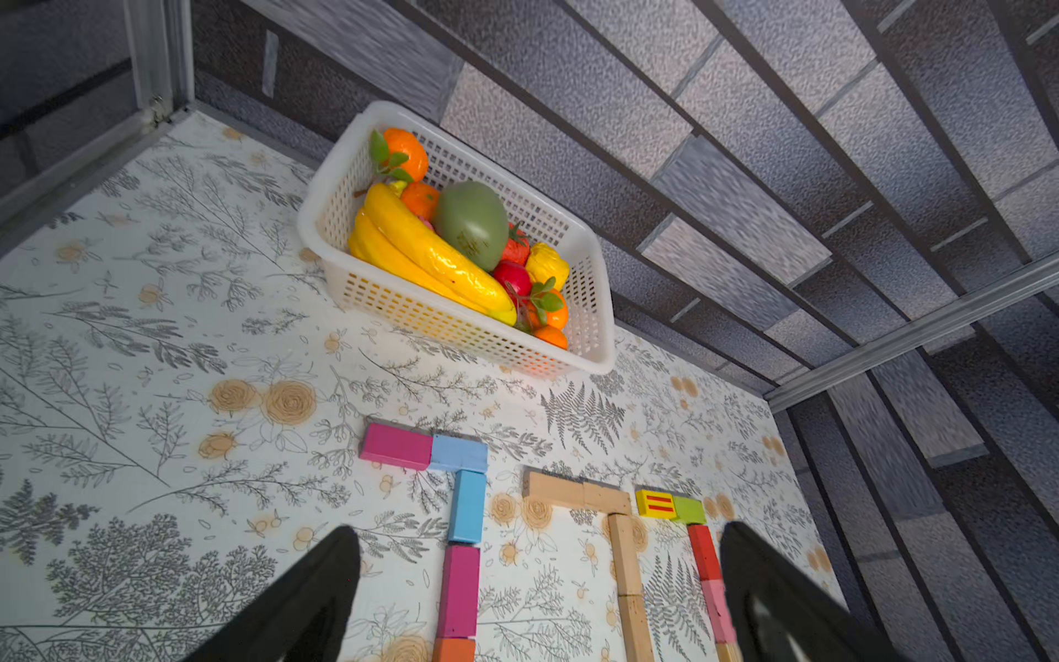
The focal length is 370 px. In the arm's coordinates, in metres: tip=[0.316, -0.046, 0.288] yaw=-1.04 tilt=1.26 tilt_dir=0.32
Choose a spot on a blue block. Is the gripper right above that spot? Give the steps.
Blue block: pixel (469, 495)
Where the gripper would land: (331, 629)
Error right in the image ≈ 0.088 m
Error up in the image ≈ 0.100 m
Image right, in the arm's axes = (cos(yaw), sin(yaw)) = (cos(-1.04), sin(-1.04)) = (0.506, -0.862)
Image up, in the arm's axes = (-sin(yaw), cos(yaw)) = (0.862, 0.506)
Move = error right × image right + error up × image up = 0.088 × (0.506, -0.862) + 0.100 × (0.862, 0.506) = (0.131, -0.025) m
Target = tip + move = (0.316, -0.046) + (0.131, -0.025) = (0.447, -0.071) m
Distance to move = √(0.131² + (-0.025)²) = 0.133 m
Lined up (within 0.02 m)? 0.133 ≥ 0.02, so no
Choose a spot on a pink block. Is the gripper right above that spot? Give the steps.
Pink block: pixel (395, 447)
Where the gripper would land: (331, 629)
Error right in the image ≈ 0.008 m
Error up in the image ≈ 0.125 m
Image right, in the arm's axes = (cos(yaw), sin(yaw)) = (cos(-1.04), sin(-1.04)) = (0.506, -0.862)
Image up, in the arm's axes = (-sin(yaw), cos(yaw)) = (0.862, 0.506)
Move = error right × image right + error up × image up = 0.008 × (0.506, -0.862) + 0.125 × (0.862, 0.506) = (0.112, 0.056) m
Target = tip + move = (0.316, -0.046) + (0.112, 0.056) = (0.428, 0.010) m
Distance to move = √(0.112² + 0.056²) = 0.125 m
Lined up (within 0.02 m)? 0.125 ≥ 0.02, so no
